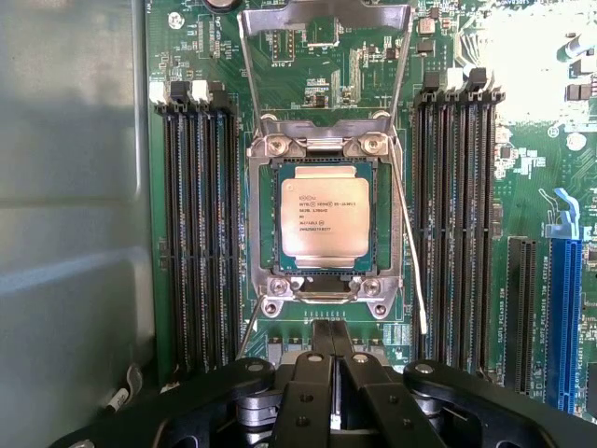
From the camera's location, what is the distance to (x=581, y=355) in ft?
0.60

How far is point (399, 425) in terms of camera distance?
0.244 ft

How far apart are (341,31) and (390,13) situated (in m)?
0.06

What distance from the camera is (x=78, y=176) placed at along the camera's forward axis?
13.9 cm

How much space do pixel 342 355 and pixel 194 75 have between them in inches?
5.95

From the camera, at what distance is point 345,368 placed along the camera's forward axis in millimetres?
108

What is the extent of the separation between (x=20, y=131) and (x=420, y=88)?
0.16 meters

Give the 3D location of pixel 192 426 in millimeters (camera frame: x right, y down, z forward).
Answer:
(-24, 46, 84)

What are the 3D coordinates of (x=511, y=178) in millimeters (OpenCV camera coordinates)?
(104, -24, 177)

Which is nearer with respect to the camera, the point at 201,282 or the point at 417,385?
the point at 417,385

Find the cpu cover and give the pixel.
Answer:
(326, 12)

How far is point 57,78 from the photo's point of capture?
127mm

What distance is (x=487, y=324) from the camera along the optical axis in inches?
7.15

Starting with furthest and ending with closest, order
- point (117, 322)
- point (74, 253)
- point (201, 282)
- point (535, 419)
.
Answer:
1. point (201, 282)
2. point (117, 322)
3. point (74, 253)
4. point (535, 419)

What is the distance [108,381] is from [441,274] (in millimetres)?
163

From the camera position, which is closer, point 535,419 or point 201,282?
point 535,419

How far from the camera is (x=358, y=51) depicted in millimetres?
178

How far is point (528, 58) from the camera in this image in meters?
0.17
